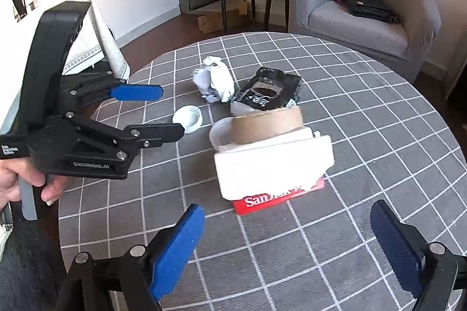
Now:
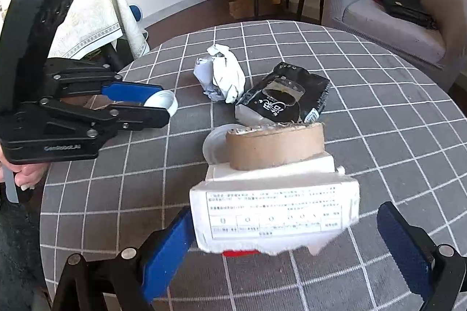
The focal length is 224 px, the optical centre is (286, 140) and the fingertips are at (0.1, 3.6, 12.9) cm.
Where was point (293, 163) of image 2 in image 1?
[282, 134]
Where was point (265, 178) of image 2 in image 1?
[264, 147]
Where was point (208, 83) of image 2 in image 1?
[206, 87]
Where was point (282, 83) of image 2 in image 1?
[265, 82]
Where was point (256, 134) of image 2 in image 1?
[254, 115]
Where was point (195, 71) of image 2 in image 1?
[194, 79]
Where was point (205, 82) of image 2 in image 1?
[204, 87]
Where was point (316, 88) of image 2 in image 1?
[291, 84]
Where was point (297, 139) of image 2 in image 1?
[284, 117]
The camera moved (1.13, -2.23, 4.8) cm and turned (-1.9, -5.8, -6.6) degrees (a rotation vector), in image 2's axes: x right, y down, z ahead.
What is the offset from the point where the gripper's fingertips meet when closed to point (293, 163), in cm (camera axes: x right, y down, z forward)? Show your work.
In image 1: (282, 134)
Lens distortion: small
Without the rotation = (282, 134) rotated by (1.9, 5.8, 6.6) degrees = (306, 127)
Shift in y = 127 - 163 = -36 px
Pixels from centre = 127 - 140 = -13 px
Depth = (focal length * move down - pixels from centre * move ahead) / shift = (224 * (-2.23) - (-13) * 4.8) / (-36) = (-499.52 - (-62.4)) / (-36) = -437.12 / (-36) = 12.1 cm
Right of the camera = (x - centre x) * depth / focal length = (293 - 286) * 12.1 / 224 = 0.4 cm
Down from the camera = (y - centre y) * depth / focal length = (163 - 140) * 12.1 / 224 = 1.2 cm
Offset = (right, down, depth) - fingertips = (0.4, 1.2, 12.1) - (0.1, 3.6, 12.9) = (0.3, -2.4, -0.8) cm
Would the fingertips close on that exact spot? no
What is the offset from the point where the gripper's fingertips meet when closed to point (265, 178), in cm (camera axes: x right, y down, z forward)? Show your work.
In image 1: (264, 147)
Lens distortion: small
Without the rotation = (264, 147) rotated by (1.9, 5.8, 6.6) degrees = (286, 138)
Shift in y = 138 - 178 = -40 px
Pixels from centre = 138 - 140 = -2 px
Depth = (focal length * move down - pixels from centre * move ahead) / shift = (224 * (-2.23) - (-2) * 4.8) / (-40) = (-499.52 - (-9.6)) / (-40) = -489.92 / (-40) = 12.2 cm
Right of the camera = (x - centre x) * depth / focal length = (265 - 286) * 12.2 / 224 = -1.1 cm
Down from the camera = (y - centre y) * depth / focal length = (178 - 140) * 12.2 / 224 = 2.1 cm
Offset = (right, down, depth) - fingertips = (-1.1, 2.1, 12.2) - (0.1, 3.6, 12.9) = (-1.2, -1.5, -0.7) cm
Would the fingertips close on that exact spot? maybe
